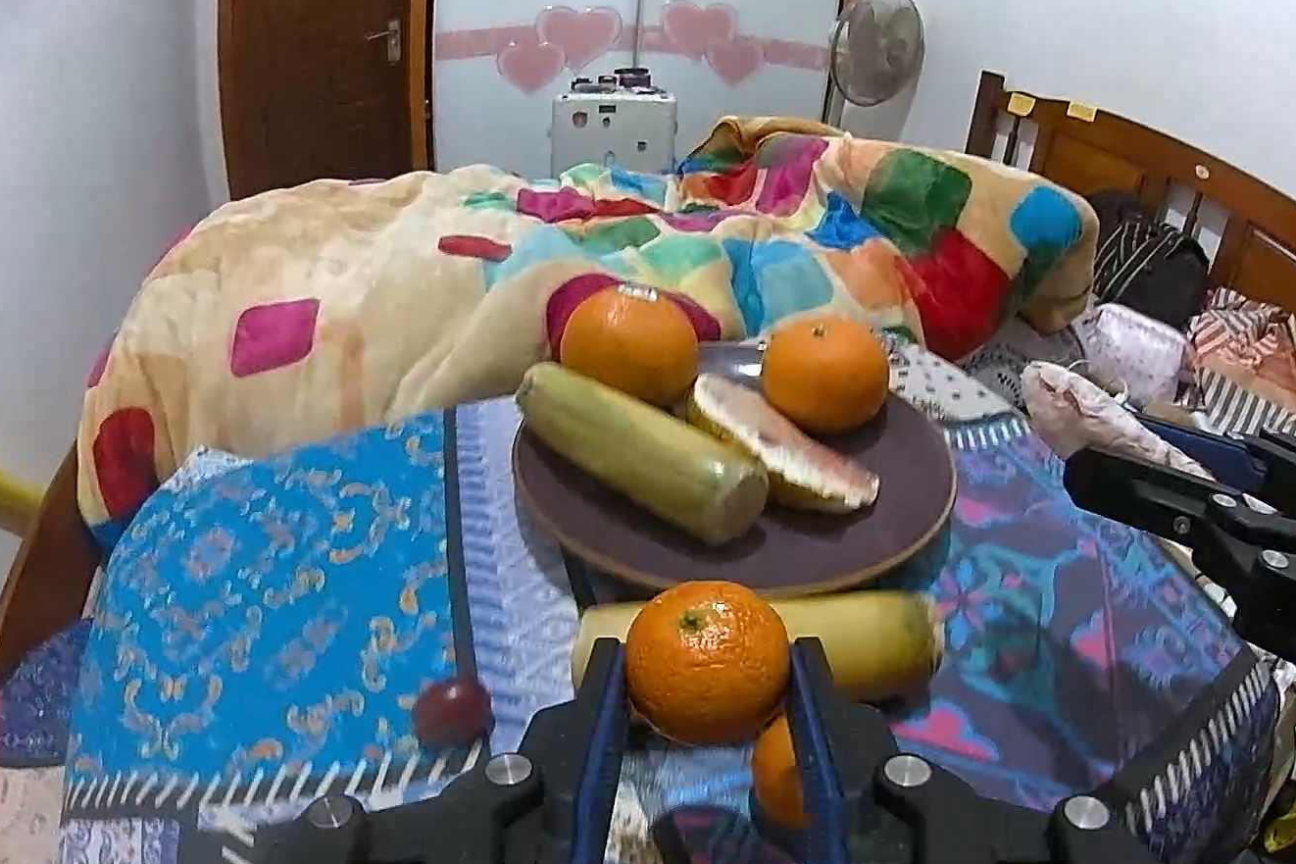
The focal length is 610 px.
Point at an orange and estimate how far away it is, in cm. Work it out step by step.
Position in the image: (706, 657)
Endpoints: (624, 662), (787, 662)
Apparent size = 787 - 624 = 163 px
Actual size: about 3.1 cm
Distance from the camera = focal length * actual size / apparent size = 610 * 3.1 / 163 = 11.6 cm
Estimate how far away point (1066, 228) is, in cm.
57.1
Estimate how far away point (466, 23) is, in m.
1.327
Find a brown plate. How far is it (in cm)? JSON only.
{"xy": [793, 550], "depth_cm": 23.0}
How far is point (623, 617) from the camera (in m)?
0.171
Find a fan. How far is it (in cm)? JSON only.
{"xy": [880, 41], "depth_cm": 135.2}
